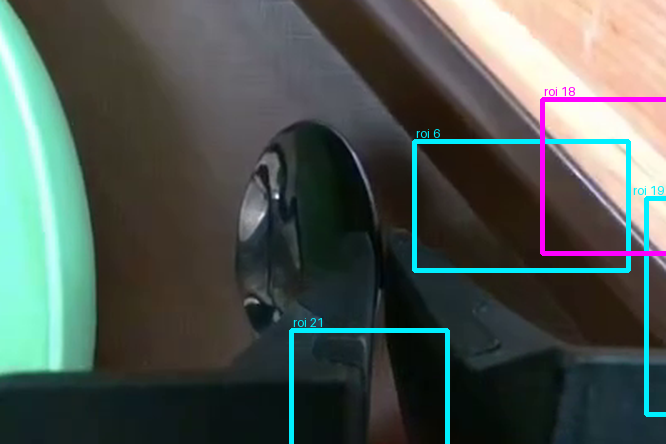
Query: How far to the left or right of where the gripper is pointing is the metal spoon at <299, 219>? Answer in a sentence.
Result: Taken left-right from the claw, the metal spoon at <299, 219> is located 0.015 m left.
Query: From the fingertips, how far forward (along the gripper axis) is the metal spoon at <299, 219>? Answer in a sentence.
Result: Along where the gripper points, the separation between its tips and the metal spoon at <299, 219> is 0.015 m.
